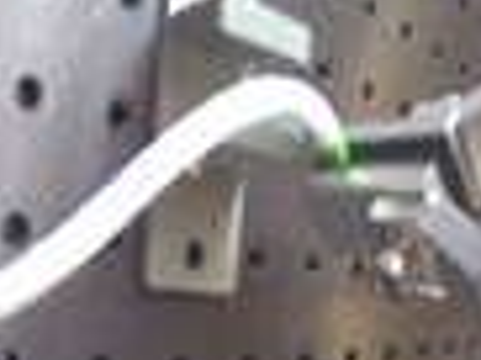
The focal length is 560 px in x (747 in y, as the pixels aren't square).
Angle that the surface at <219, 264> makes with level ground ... 2 deg
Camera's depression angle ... 51 deg
